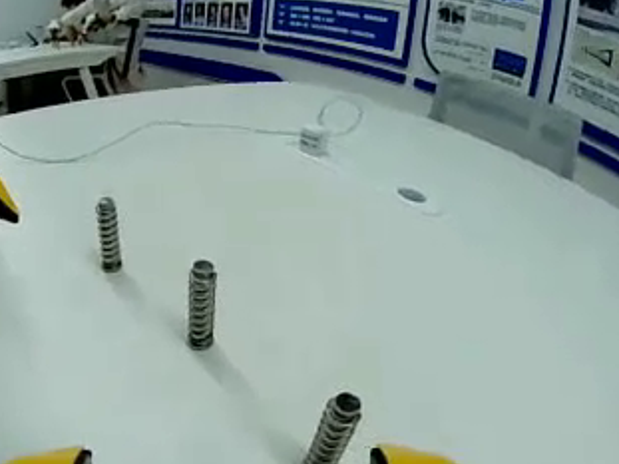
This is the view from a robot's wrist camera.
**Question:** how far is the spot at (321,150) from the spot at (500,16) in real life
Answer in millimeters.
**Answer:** Somewhere around 1788 mm.

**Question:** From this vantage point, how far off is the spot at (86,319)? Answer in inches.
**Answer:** Estimated at 9.7 in.

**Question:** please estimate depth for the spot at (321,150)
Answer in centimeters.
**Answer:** It's roughly 61.1 cm from the lens.

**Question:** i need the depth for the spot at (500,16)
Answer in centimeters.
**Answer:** About 176.4 cm from the camera.

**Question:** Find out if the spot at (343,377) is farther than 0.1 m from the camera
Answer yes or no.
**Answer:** yes

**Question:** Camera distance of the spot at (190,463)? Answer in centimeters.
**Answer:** Approximately 17.7 cm.

